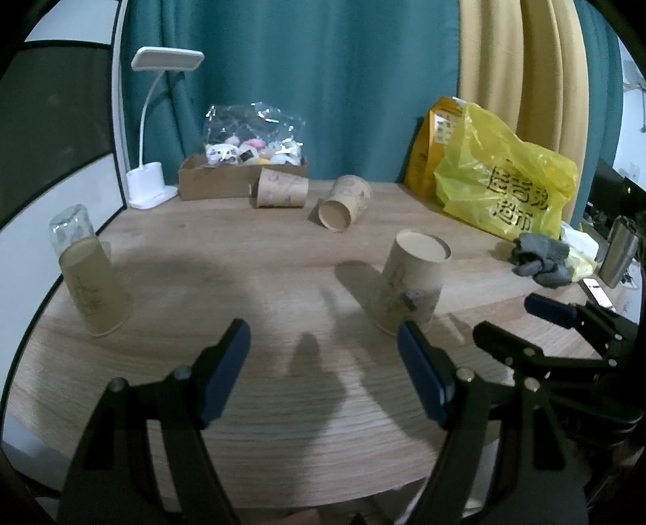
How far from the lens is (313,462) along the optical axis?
4.82 inches

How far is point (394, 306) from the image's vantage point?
20.8 cm

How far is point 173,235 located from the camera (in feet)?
1.076

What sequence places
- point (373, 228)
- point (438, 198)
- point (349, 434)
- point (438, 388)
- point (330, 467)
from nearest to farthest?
point (438, 388)
point (330, 467)
point (349, 434)
point (373, 228)
point (438, 198)

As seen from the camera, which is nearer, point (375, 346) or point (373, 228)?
point (375, 346)

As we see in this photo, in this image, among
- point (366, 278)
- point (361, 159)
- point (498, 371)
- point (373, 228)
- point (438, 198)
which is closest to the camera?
point (498, 371)

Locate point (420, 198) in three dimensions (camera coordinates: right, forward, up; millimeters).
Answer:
(233, 533, 149)

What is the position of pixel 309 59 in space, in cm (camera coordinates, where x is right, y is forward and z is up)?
(-2.5, 40.7, 44.6)

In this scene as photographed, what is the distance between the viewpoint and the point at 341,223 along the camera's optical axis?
0.362 meters

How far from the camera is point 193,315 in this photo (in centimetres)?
21.5

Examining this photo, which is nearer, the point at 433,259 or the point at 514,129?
the point at 433,259

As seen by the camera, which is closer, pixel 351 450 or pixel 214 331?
pixel 351 450

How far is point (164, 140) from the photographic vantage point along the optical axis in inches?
16.35

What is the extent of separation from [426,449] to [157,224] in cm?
46.6

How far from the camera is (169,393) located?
0.060 m

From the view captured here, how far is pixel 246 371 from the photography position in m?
0.176

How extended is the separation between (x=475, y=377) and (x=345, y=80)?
0.594m

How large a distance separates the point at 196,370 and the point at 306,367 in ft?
0.412

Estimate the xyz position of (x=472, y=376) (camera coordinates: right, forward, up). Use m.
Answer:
(0.052, 0.067, -0.039)

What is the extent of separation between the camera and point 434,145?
0.477 meters

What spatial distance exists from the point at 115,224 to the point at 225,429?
1.423ft

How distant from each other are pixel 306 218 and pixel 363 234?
9.7 cm

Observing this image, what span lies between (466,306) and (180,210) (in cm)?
48.0
